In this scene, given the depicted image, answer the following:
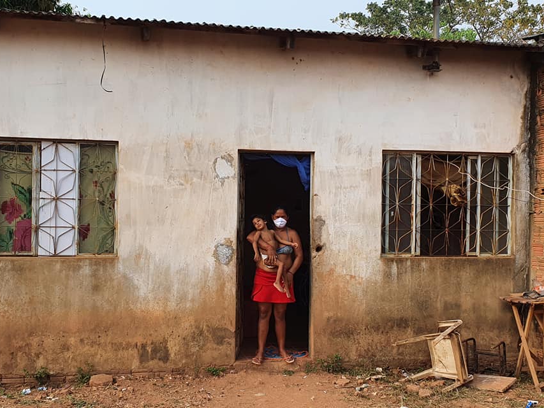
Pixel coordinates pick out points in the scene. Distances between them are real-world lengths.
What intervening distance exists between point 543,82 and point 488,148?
915 millimetres

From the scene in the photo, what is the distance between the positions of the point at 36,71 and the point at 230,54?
189 cm

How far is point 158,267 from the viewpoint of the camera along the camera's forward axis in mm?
5095

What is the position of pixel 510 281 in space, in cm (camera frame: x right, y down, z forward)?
(261, 85, 585)

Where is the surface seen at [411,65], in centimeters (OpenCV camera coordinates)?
(148, -147, 561)

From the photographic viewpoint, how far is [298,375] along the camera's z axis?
537cm

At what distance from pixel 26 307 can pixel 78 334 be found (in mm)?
558

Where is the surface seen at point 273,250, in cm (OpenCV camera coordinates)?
(2, 50, 557)

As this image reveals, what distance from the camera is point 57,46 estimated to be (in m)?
4.83

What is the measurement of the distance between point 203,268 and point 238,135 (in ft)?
4.60

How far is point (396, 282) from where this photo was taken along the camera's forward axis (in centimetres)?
562

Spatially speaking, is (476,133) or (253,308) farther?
(253,308)

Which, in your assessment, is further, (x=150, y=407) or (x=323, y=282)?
(x=323, y=282)

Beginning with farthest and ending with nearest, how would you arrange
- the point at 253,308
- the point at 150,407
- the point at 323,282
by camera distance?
the point at 253,308 > the point at 323,282 > the point at 150,407

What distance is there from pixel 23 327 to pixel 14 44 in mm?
2705

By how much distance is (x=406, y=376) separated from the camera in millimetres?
5501

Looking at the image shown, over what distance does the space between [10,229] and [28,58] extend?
1.65 meters

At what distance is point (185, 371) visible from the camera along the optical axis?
5.19 metres

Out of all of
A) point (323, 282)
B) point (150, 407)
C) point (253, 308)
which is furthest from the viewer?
point (253, 308)

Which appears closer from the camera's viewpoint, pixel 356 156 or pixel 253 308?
pixel 356 156

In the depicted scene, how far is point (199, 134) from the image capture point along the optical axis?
516 centimetres

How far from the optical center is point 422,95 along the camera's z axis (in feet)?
18.5

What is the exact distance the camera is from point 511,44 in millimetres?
5409
